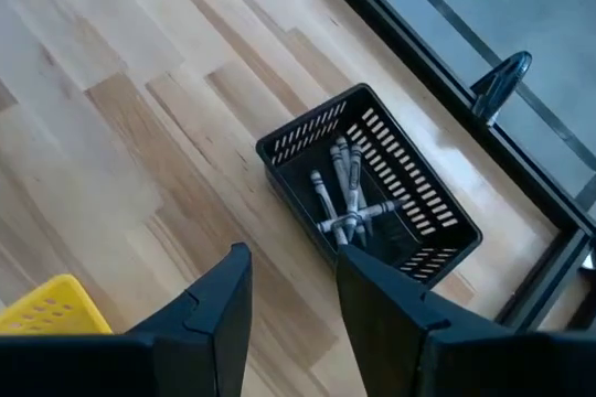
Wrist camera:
Hit the yellow tray at (x=56, y=310) sideways toward the nearest side edge of the frame. Which way is that, left or right? left
If you read the photo like a line of English text, does the yellow tray at (x=56, y=310) come after or before the middle? before
